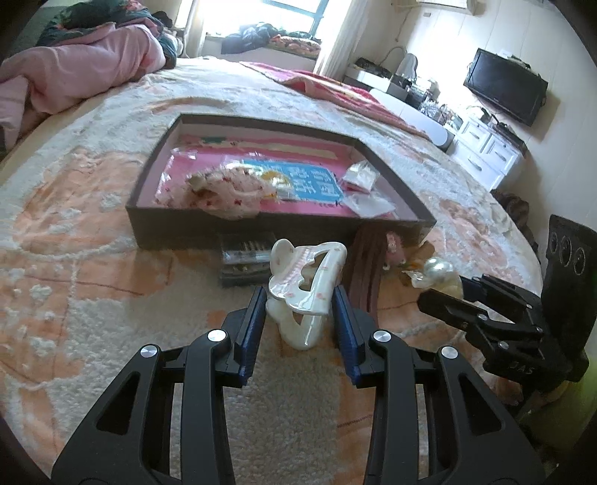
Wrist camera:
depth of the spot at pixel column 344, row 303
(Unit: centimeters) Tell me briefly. Maybe 9.5 cm.
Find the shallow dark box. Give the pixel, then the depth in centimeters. column 261, row 226, 16.4 cm
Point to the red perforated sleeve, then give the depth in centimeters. I'd need a view that shows the red perforated sleeve, and this one doesn't.
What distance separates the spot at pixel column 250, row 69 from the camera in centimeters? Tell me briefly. About 104.3 cm.
